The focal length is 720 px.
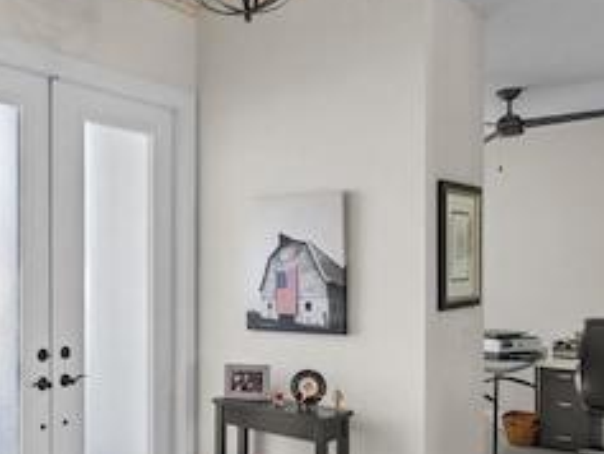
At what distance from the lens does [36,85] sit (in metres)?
3.21

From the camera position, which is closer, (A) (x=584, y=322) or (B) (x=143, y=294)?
(B) (x=143, y=294)

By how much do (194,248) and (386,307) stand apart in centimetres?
114

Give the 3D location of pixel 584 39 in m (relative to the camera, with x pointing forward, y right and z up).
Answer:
(4.65, 1.48, 1.03)

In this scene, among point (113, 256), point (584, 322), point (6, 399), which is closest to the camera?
point (6, 399)

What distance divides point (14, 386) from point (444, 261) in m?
2.09

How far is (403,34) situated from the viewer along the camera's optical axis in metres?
3.59

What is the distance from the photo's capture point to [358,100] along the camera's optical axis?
3.69 meters

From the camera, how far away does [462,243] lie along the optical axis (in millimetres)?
3858

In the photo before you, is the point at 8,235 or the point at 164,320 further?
the point at 164,320

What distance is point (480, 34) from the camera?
4121 millimetres

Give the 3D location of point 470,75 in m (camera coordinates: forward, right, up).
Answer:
(3.98, 0.77, 0.75)

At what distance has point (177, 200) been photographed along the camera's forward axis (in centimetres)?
404

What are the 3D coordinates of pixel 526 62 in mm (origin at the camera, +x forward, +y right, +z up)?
(5018, 1283, 997)

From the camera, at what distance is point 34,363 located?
3.16 metres

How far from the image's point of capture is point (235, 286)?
4.01 metres

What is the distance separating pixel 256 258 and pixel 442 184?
97cm

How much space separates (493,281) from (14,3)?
5276mm

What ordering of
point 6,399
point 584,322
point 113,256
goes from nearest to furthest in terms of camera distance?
point 6,399
point 113,256
point 584,322

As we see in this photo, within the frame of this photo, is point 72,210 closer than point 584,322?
Yes

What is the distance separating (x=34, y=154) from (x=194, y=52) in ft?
4.45

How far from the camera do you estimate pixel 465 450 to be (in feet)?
12.8

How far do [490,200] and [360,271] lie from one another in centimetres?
384
